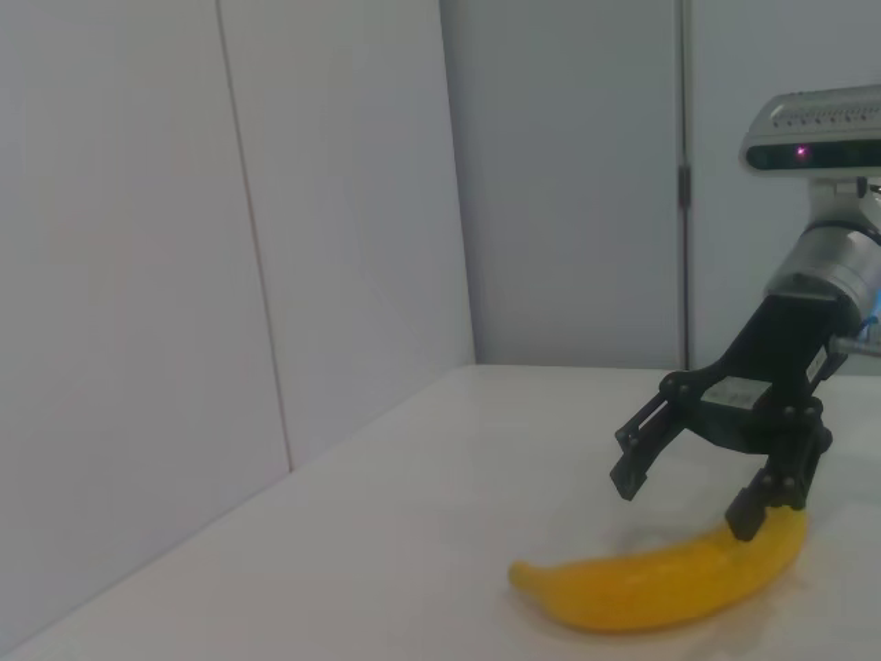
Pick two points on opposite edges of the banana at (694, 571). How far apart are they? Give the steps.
Real size ≈ 14.8 cm
Endpoints: (538, 605), (798, 550)
Size in the image = √((798 − 538)² + (605 − 550)²) = 266 px
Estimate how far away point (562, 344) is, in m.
0.954
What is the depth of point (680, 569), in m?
0.429
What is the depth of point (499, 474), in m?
0.644
